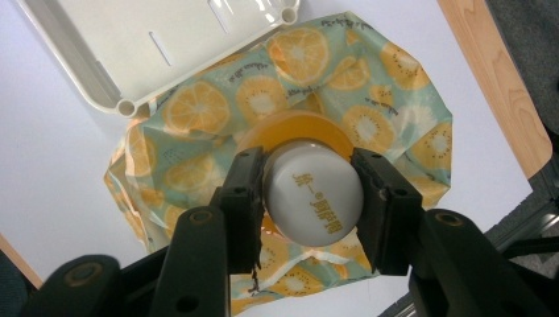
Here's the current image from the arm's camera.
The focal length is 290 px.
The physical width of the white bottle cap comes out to 3.0 centimetres.
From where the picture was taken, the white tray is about 26.6 centimetres away.
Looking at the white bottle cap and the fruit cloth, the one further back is the fruit cloth.
